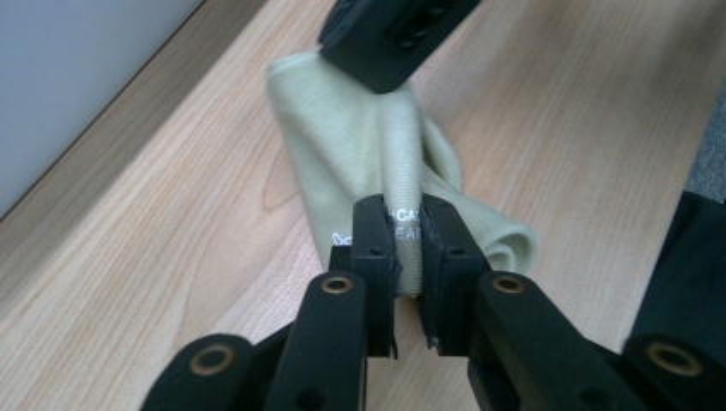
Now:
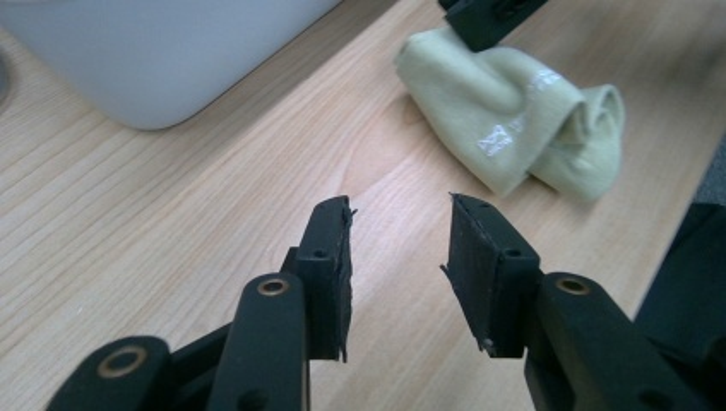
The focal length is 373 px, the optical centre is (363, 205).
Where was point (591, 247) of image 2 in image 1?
hidden
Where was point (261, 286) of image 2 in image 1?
on the gripper
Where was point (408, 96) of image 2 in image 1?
[270, 166]
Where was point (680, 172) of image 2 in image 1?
[642, 223]
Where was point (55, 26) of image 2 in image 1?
out of view
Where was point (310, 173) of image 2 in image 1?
[141, 310]
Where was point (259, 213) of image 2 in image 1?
[73, 383]
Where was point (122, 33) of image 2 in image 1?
out of view
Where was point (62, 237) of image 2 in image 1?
out of view
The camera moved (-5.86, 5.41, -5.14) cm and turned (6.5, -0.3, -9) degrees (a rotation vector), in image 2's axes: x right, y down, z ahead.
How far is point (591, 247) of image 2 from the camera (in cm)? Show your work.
Match in image 1: hidden, so can't triangulate
Depth ≈ 16.6 cm
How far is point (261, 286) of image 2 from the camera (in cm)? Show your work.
Match in image 1: it moves with the camera, so can't triangulate
Depth ≈ 7.0 cm
